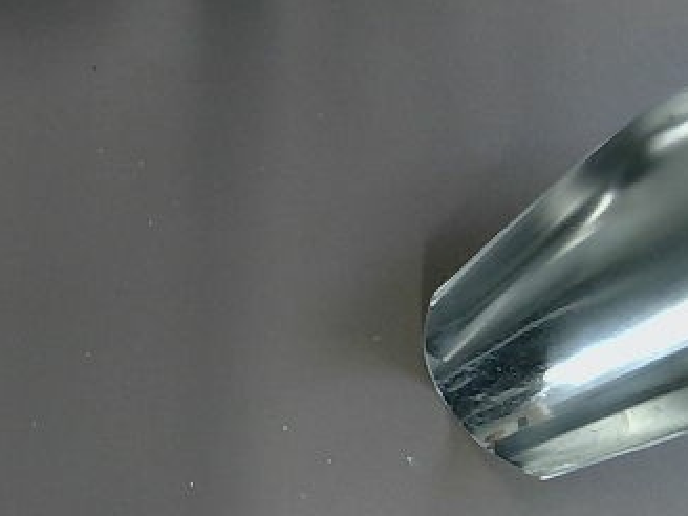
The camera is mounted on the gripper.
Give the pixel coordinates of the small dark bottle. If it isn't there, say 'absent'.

absent

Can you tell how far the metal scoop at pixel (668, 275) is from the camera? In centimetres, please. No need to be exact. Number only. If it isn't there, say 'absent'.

30

